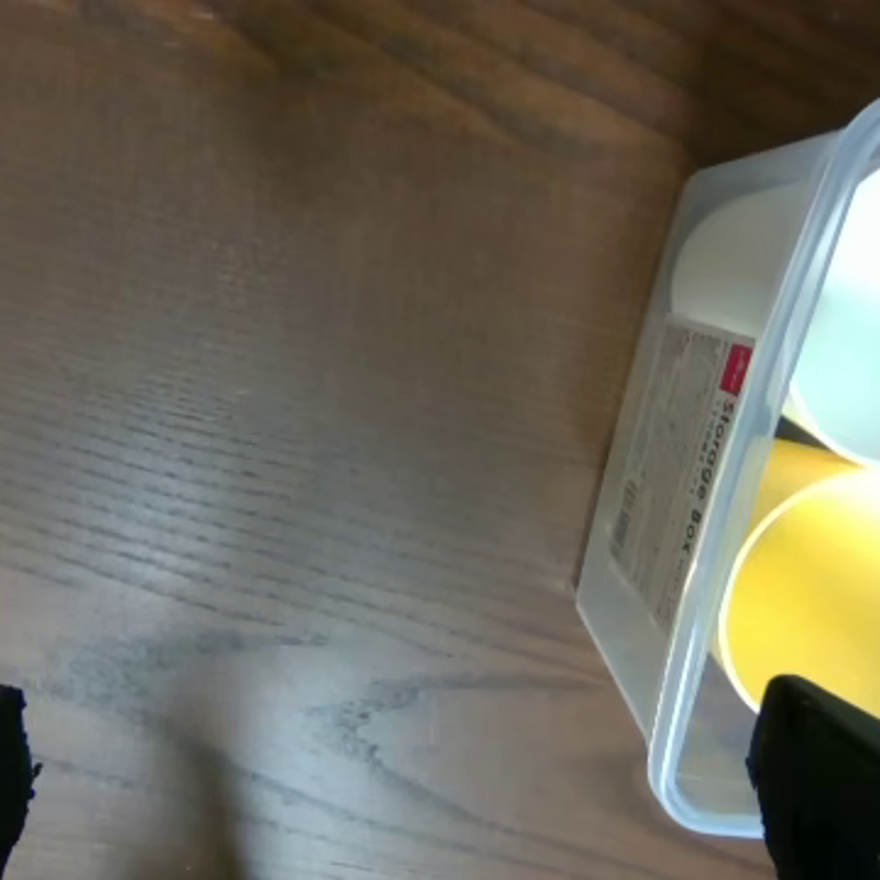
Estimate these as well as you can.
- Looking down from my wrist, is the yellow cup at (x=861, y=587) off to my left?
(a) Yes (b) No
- b
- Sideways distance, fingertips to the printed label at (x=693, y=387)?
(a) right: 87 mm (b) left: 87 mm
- a
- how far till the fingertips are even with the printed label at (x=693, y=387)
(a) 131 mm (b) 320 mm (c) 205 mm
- a
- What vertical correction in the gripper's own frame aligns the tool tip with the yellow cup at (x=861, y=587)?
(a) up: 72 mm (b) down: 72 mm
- b
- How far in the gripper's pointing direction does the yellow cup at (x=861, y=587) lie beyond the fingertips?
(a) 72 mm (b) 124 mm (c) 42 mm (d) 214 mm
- b
